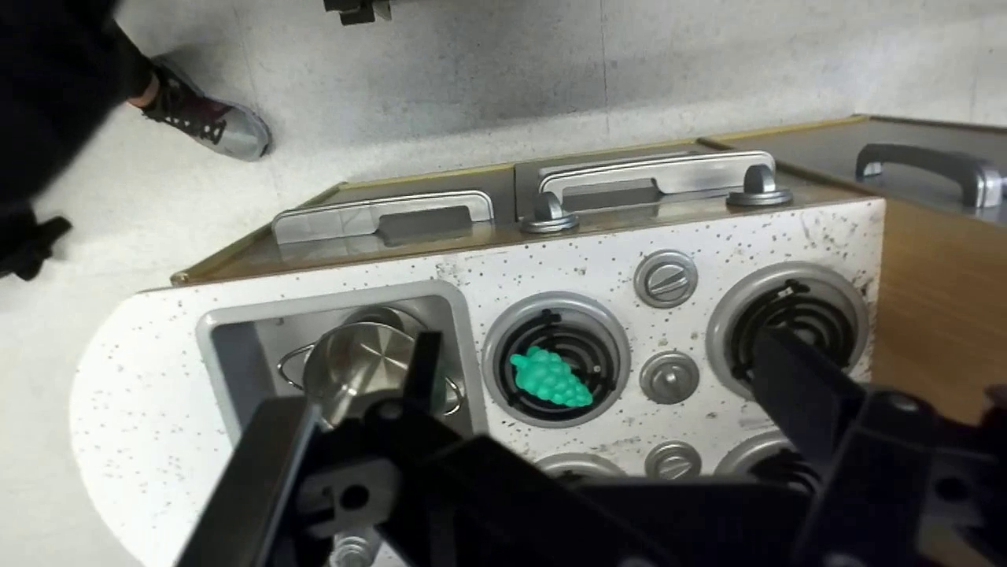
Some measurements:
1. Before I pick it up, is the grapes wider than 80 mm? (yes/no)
No
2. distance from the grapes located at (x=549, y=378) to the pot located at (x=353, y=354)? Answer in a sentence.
They're about 201 mm apart.
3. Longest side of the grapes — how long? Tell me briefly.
About 76 mm, I think.
